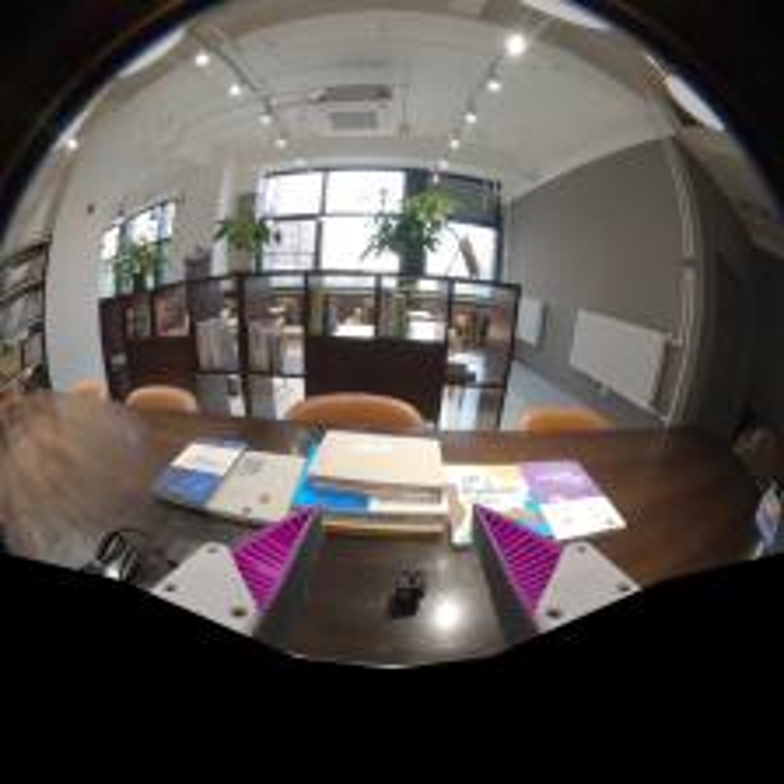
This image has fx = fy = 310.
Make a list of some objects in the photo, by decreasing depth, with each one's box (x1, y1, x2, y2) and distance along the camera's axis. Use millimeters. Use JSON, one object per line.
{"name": "white radiator", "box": [514, 298, 542, 346], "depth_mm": 4666}
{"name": "white radiator", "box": [570, 312, 668, 410], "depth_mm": 2321}
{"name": "green potted plant", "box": [214, 206, 284, 270], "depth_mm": 1666}
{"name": "dark wooden bookshelf", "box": [98, 270, 518, 430], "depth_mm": 1622}
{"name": "green potted plant", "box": [360, 189, 462, 262], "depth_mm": 1473}
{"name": "orange chair", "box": [518, 410, 612, 430], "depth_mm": 955}
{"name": "orange chair", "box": [284, 392, 427, 427], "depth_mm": 948}
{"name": "orange chair", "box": [126, 385, 200, 413], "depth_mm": 925}
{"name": "purple book", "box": [518, 462, 626, 542], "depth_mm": 556}
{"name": "blue and white book", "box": [150, 438, 248, 508], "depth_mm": 554}
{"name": "light gray book", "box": [206, 452, 304, 525], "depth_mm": 553}
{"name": "light gray book", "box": [308, 430, 444, 500], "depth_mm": 552}
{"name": "blue and white book", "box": [290, 444, 448, 525], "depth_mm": 484}
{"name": "small black object", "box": [396, 570, 427, 609], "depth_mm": 344}

